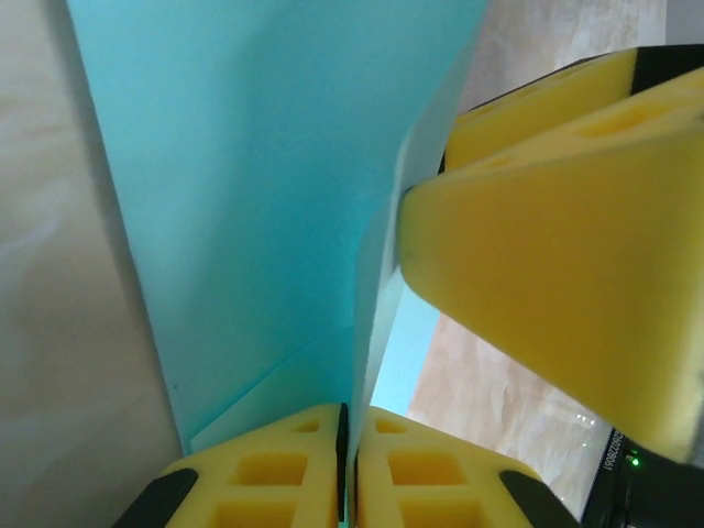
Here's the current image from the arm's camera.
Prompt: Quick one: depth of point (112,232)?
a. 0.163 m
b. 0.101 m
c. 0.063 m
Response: c

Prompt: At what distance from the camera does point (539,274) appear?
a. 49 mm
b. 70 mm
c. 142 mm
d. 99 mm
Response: a

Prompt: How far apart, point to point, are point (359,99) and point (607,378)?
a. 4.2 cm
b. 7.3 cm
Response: b

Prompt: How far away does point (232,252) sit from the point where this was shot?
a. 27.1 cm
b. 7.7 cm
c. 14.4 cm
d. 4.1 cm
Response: b

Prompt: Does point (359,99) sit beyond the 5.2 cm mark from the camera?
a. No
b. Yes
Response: b

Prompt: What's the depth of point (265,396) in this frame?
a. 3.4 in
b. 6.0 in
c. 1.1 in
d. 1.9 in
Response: a

